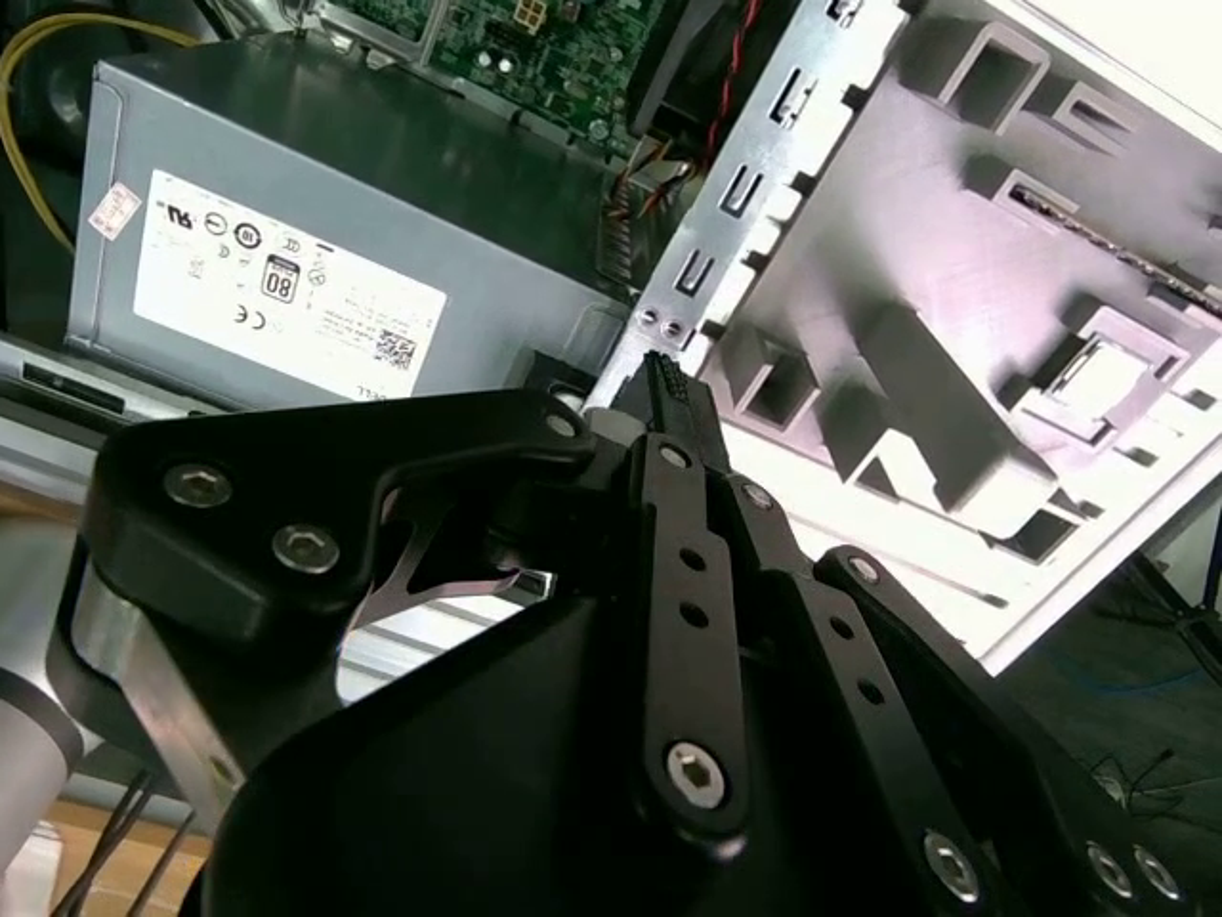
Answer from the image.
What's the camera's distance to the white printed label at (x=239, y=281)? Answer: Looks like 20.2 cm.
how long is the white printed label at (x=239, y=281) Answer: I'd guess 7.7 cm.
